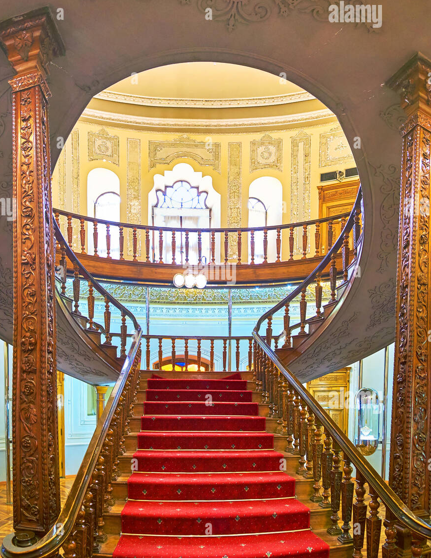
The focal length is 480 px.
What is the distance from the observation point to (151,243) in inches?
418

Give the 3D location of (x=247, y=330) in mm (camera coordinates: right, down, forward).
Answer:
(596, 982, 9051)

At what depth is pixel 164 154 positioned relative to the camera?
11.2 metres

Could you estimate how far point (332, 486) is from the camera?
3.71 metres

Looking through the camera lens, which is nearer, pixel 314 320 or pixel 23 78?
pixel 23 78

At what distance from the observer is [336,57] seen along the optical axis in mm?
3411

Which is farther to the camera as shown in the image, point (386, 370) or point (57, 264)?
point (386, 370)

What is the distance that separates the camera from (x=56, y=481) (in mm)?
2687

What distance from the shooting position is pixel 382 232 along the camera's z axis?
4.64 metres

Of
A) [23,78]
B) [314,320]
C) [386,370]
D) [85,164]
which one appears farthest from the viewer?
[85,164]

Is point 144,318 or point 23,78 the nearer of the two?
point 23,78

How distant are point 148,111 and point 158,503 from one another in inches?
371

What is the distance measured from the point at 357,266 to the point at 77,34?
3347 millimetres

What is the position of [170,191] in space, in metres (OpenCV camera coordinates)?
(-1.05, -2.02, 11.26)

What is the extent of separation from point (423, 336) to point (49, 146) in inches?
107

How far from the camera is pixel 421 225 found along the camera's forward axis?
10.8ft

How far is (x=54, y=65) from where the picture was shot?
10.9 ft

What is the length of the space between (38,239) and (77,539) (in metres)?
1.78

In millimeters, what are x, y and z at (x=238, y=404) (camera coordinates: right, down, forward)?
(250, 1384, 5249)

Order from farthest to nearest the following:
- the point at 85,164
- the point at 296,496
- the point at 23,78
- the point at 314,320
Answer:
the point at 85,164, the point at 314,320, the point at 296,496, the point at 23,78

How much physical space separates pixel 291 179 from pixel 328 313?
5.93 m

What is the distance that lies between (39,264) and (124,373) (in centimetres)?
197

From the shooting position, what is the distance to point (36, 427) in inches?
102
